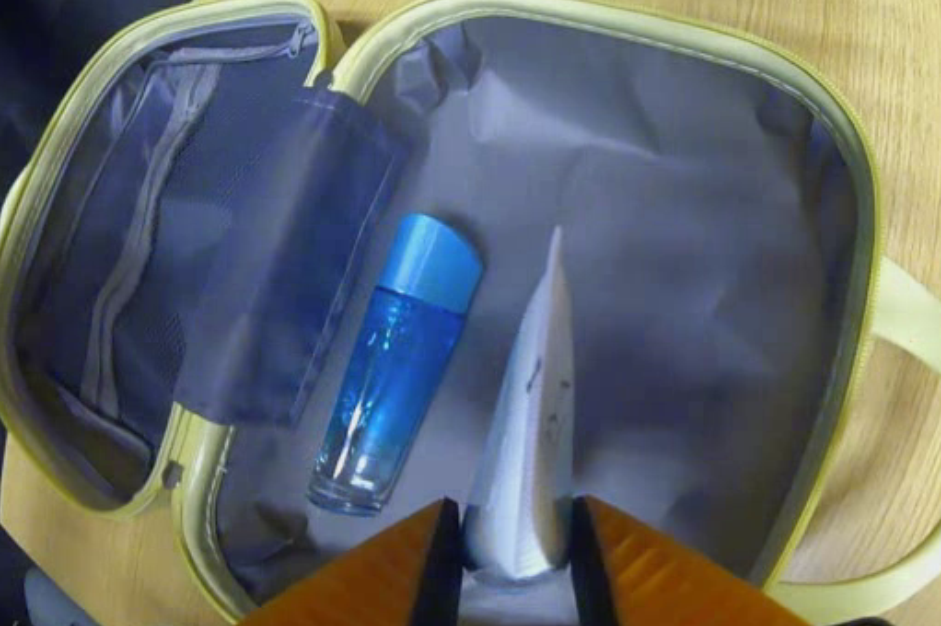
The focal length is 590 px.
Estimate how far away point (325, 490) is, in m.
0.217
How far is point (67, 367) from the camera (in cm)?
26.5
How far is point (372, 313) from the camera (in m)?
0.229
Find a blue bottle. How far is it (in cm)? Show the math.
Location: (398, 358)
Endpoints: (352, 352), (438, 385)
Size in pixels = √((438 - 352)² + (385 - 352)²) = 92 px
Actual size ≈ 3.7 cm
Distance = focal length × actual size / size in pixels = 590 × 3.7 / 92 = 23.7 cm
